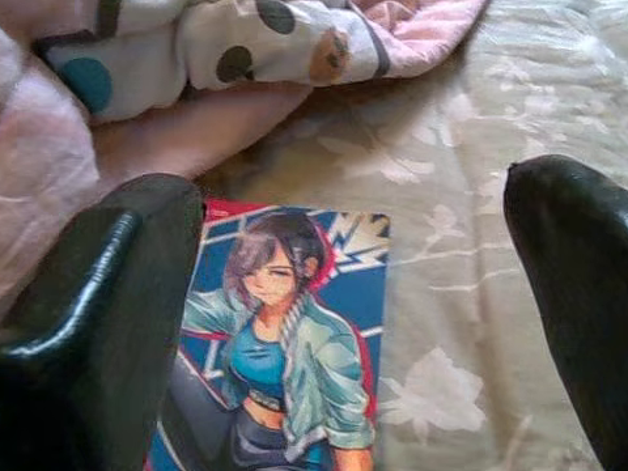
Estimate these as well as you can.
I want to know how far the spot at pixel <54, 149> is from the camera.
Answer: Around 216mm
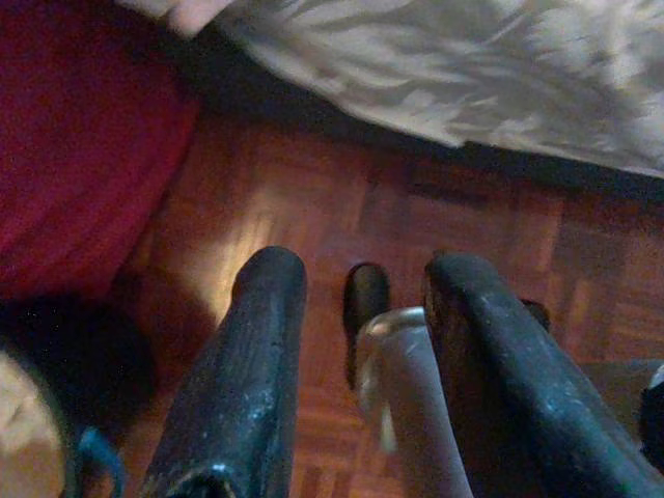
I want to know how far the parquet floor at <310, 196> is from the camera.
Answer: Around 646mm
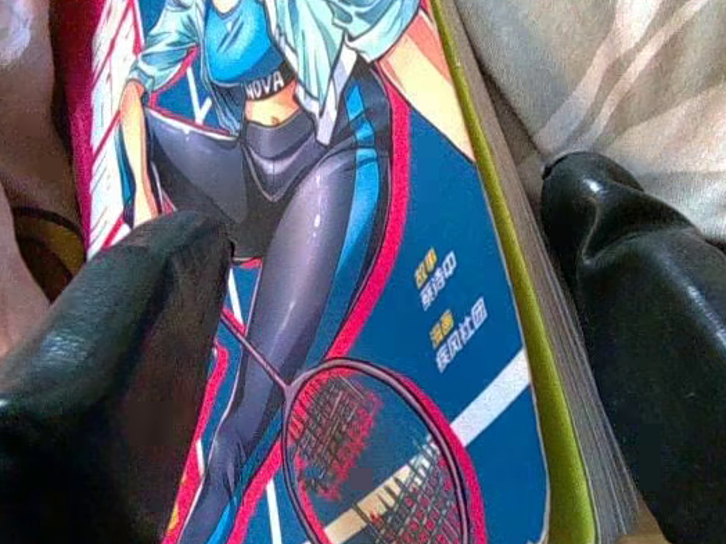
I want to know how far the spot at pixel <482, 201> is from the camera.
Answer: Around 95mm
